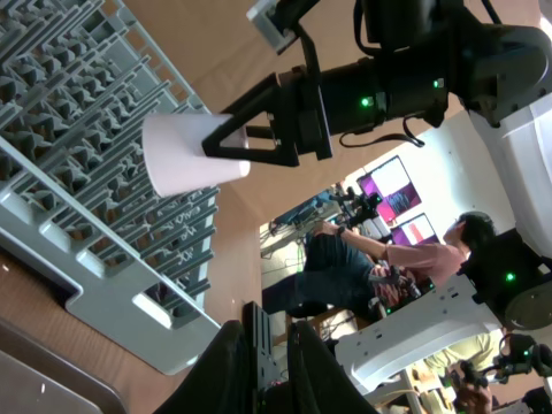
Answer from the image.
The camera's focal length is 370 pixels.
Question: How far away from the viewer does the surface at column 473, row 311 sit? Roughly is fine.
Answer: Maybe 43 centimetres.

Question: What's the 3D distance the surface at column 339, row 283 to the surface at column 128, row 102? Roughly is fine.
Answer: It comes to 158 centimetres.

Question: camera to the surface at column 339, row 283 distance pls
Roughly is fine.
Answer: I'd say 199 centimetres.

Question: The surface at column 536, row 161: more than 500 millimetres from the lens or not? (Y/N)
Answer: N

